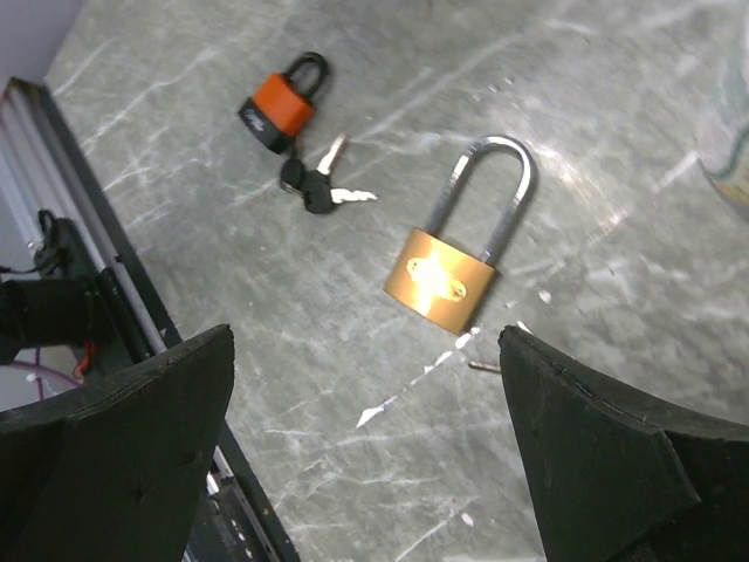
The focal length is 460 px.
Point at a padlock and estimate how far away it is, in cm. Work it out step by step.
Position in the image: (438, 280)
Edge pixels: (421, 313), (514, 140)
Apparent size = √((514 − 421)² + (313 − 140)²) = 196 px
Physical size ≈ 11.4 cm
Distance from the camera = focal length × physical size / apparent size = 460 × 11.4 / 196 = 26.8 cm
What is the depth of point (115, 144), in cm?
44.1
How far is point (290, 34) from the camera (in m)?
0.34
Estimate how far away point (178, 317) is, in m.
0.40
